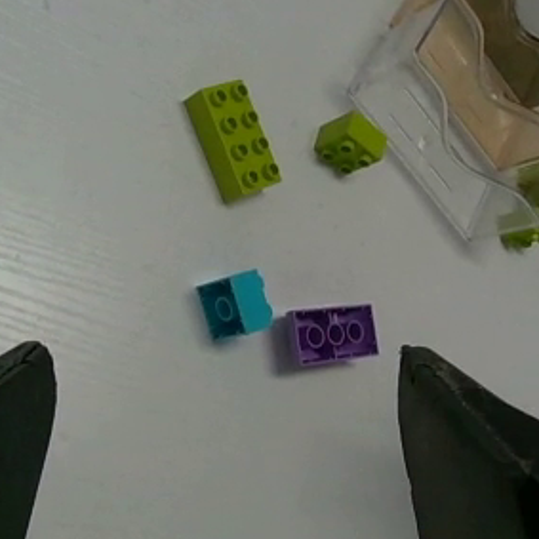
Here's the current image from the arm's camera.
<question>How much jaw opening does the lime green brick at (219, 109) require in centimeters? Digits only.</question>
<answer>3.4</answer>
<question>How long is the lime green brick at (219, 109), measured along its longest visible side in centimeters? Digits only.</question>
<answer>6.4</answer>
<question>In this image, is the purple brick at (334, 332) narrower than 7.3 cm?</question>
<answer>yes</answer>
